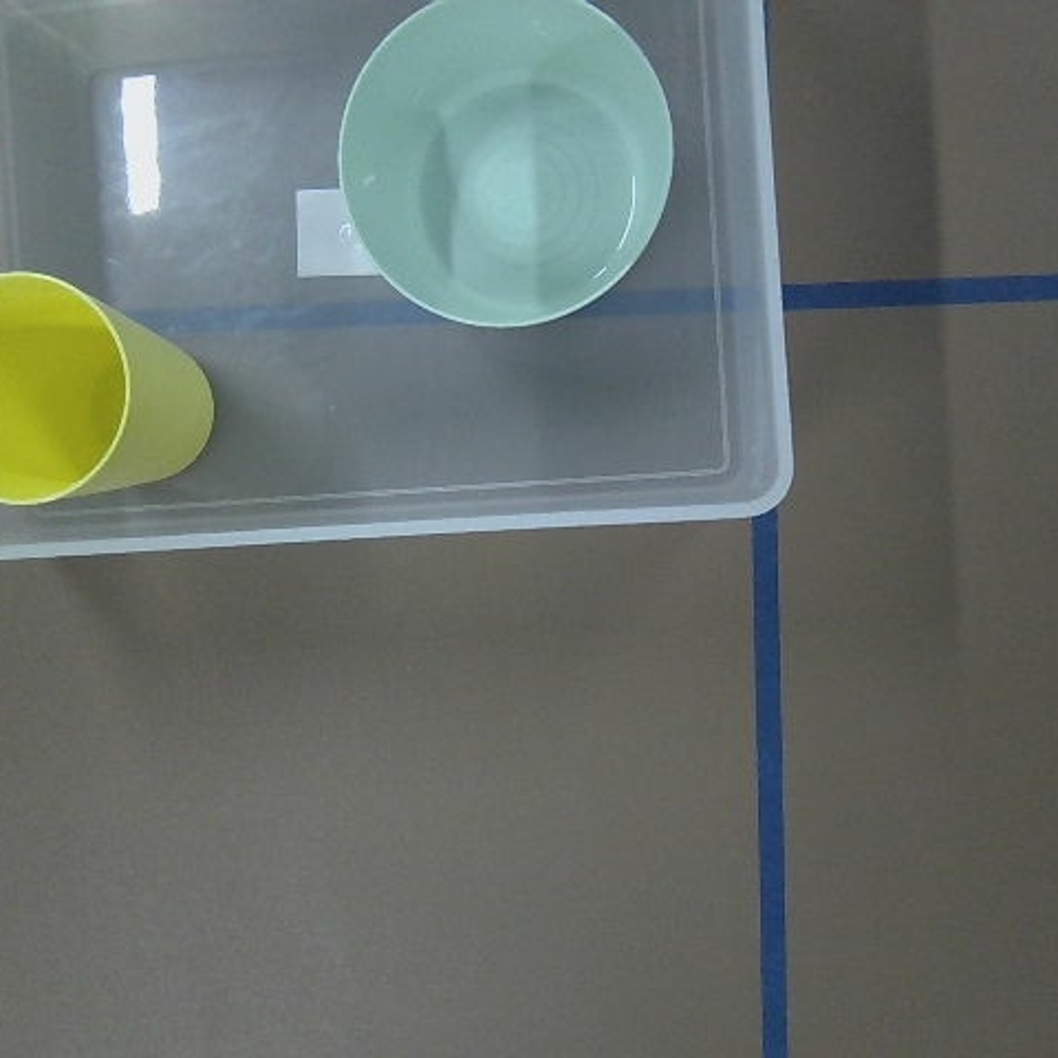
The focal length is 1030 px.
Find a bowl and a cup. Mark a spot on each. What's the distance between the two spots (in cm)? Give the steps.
Bowl: at (510, 126), depth ≈ 40.7 cm
Cup: at (49, 397), depth ≈ 39.6 cm
Gap in the image plane ≈ 20.8 cm
Depth gap = 40.7 - 39.6 = 1.1 cm
Distance = √(gap in the image plane² + depth gap²) = √(20.8² + 1.1²) = 20.8 cm
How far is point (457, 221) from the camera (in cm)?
41.0
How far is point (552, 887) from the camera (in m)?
0.42
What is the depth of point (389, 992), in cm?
42.2
